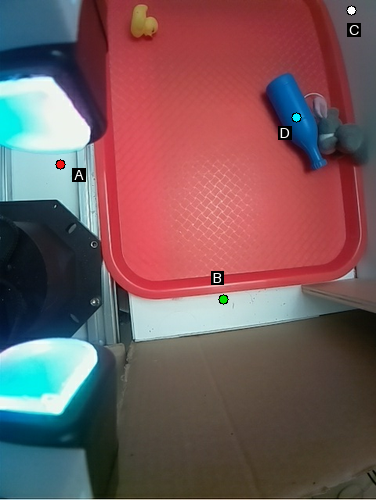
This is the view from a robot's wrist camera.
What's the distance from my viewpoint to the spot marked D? 294 mm
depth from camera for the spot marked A 299 mm
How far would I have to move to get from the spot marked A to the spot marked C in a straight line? 401 mm
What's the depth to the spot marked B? 312 mm
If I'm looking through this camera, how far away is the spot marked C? 272 mm
